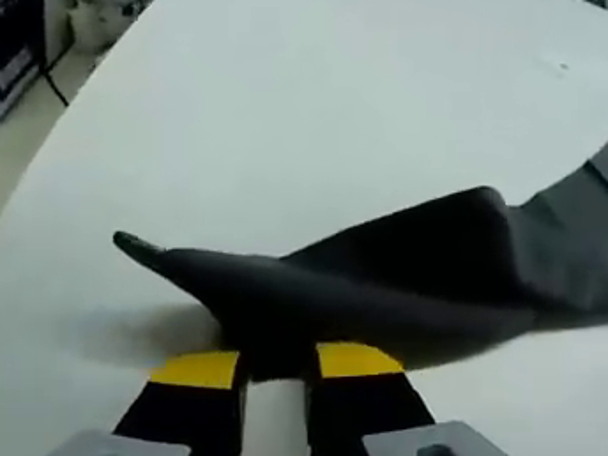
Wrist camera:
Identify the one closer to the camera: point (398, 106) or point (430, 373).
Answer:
point (430, 373)
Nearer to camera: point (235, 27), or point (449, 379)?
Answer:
point (449, 379)
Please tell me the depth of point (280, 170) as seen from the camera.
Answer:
0.217 metres
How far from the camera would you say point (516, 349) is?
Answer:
0.153 metres
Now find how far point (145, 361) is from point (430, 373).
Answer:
0.120 metres
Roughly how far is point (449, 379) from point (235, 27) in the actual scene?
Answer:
0.371 metres
